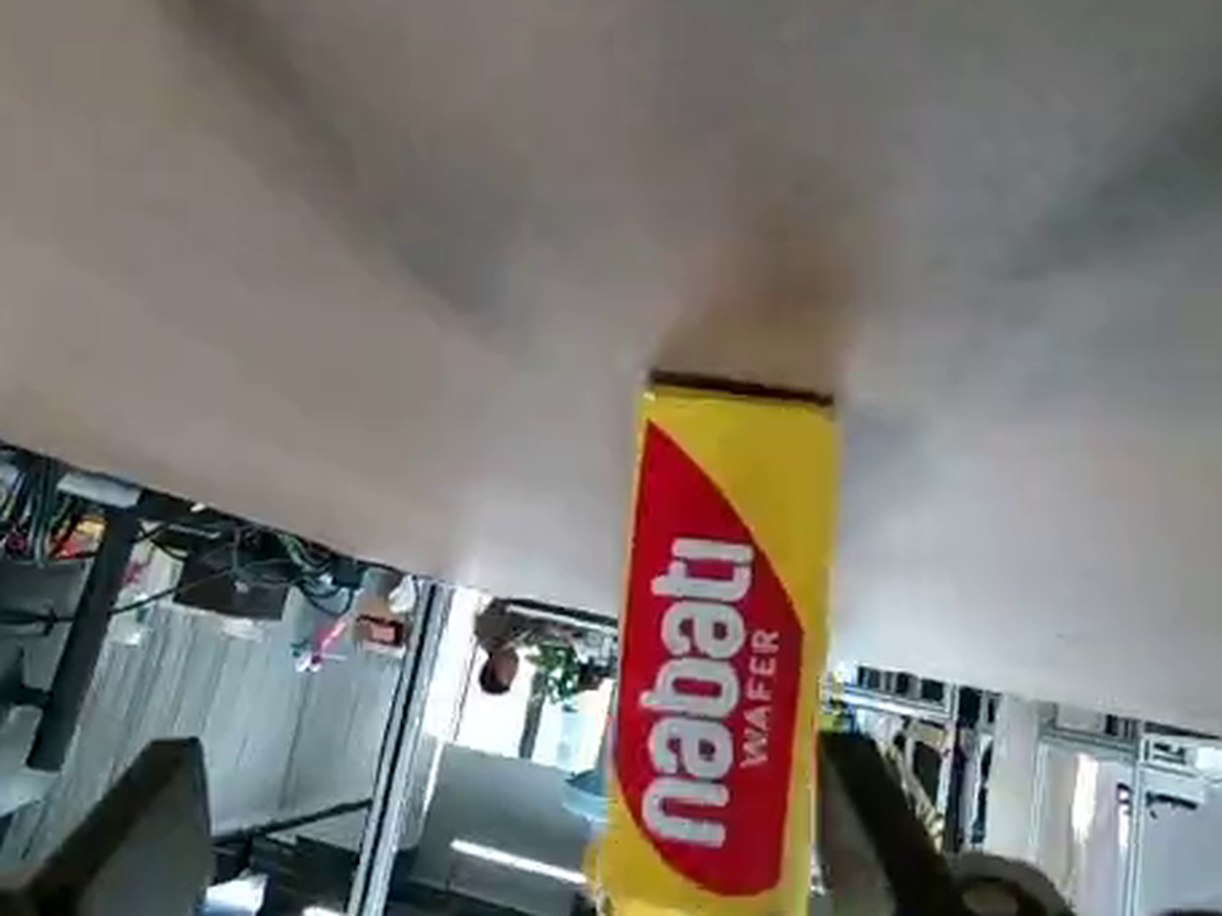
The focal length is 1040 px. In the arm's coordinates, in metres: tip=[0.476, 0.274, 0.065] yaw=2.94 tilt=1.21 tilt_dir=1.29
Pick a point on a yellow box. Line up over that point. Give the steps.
Yellow box: at (702, 860)
Going straight down, the gripper lands at: (614, 323)
Error right in the image: about 0.031 m
Error up in the image: about -0.010 m
Image right, in the arm's axes = (cos(yaw), sin(yaw)) = (cos(2.94), sin(2.94)) = (-0.980, 0.200)
Image up, in the arm's axes = (-sin(yaw), cos(yaw)) = (-0.200, -0.980)
Move = error right * image right + error up * image up = 0.031 * (-0.980, 0.200) + (-0.010) * (-0.200, -0.980) = (-0.028, 0.016) m
Target = tip + move = (0.476, 0.274) + (-0.028, 0.016) = (0.448, 0.290) m
Distance to move = sqrt((-0.028)^2 + 0.016^2) = 0.032 m
Lined up before the move (within 0.02 m)? 0.032 >= 0.02, so no
